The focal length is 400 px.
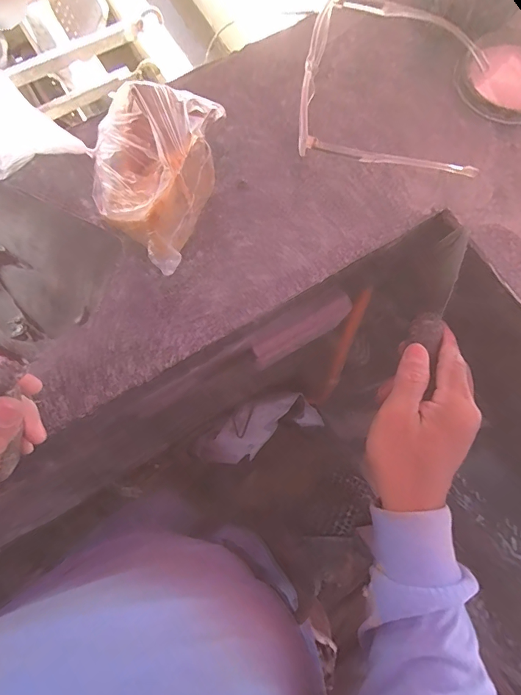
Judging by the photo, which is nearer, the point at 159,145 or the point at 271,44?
the point at 159,145

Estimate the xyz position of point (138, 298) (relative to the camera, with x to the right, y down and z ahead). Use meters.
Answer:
(-0.092, -0.037, 0.297)

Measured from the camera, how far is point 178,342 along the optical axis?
0.291m

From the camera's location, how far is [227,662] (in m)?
0.253

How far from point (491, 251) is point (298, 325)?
0.180 m

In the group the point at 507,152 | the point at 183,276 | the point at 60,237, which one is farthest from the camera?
the point at 507,152

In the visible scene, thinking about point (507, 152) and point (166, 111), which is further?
point (507, 152)

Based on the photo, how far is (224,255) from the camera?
0.308m

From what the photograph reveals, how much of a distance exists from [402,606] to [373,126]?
14.57 inches

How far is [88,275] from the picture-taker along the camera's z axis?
0.169 meters

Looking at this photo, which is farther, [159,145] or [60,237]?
[159,145]

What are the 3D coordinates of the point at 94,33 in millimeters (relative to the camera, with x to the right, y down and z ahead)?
(-600, -1132, 1408)

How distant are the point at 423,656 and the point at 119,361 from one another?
0.279m

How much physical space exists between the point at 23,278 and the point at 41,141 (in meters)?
0.167

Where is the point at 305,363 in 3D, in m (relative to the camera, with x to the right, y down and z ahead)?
(0.141, 0.051, 1.247)

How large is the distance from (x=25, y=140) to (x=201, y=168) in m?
0.132

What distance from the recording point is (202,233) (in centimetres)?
31.1

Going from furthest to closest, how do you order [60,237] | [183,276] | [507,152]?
[507,152] > [183,276] > [60,237]

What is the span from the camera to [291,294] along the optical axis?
0.303m

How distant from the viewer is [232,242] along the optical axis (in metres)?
0.309

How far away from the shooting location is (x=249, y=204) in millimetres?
318

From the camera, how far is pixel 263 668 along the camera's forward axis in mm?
269

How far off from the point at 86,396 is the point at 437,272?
282 millimetres
